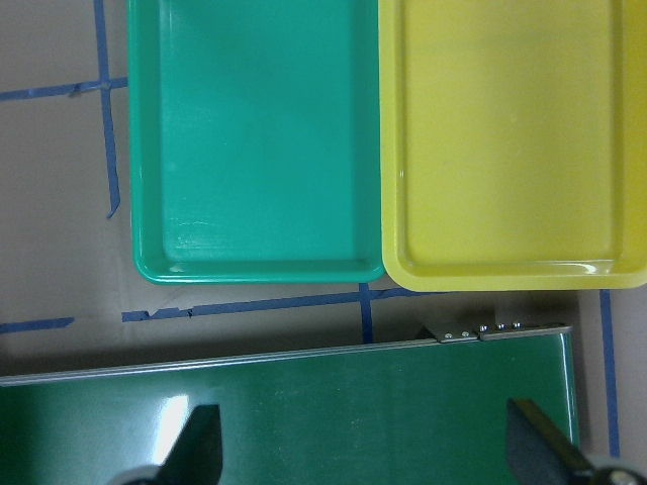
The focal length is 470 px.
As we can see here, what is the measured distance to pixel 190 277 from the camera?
0.454m

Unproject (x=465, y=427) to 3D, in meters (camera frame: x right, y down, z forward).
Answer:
(0.120, 0.159, 0.403)

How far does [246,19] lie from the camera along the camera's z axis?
0.466 metres

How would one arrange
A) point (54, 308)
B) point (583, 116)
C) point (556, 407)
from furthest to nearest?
point (54, 308)
point (583, 116)
point (556, 407)

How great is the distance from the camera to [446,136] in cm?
46.2

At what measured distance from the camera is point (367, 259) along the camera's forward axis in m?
0.464

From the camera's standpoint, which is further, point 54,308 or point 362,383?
point 54,308

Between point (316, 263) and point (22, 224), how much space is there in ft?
1.009

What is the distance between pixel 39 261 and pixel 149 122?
0.185m

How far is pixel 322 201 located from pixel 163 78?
202 mm

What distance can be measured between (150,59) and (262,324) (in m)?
0.286

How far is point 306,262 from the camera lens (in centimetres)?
46.7

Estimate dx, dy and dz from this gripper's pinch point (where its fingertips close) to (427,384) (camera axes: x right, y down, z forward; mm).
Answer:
(75, 64, 243)

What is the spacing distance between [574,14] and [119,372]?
0.542 meters

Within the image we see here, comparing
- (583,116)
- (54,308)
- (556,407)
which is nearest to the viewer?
(556,407)

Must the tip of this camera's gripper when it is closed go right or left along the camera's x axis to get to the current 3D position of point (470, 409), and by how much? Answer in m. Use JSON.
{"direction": "right", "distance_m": 0.112}

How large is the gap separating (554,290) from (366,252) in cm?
19.0

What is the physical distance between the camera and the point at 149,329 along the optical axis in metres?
0.483

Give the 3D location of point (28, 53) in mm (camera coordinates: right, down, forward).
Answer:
(-304, -194, 478)

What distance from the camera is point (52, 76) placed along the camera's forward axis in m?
0.478

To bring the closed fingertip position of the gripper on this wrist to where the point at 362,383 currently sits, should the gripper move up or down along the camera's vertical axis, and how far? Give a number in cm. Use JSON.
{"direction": "down", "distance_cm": 6.4}

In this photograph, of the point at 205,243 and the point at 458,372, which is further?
the point at 205,243

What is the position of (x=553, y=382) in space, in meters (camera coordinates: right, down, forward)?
(0.194, 0.119, 0.400)

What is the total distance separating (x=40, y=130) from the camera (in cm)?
48.0

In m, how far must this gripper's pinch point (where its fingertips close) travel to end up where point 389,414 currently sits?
0.264

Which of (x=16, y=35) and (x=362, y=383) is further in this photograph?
(x=16, y=35)

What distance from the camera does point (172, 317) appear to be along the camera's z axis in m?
0.481
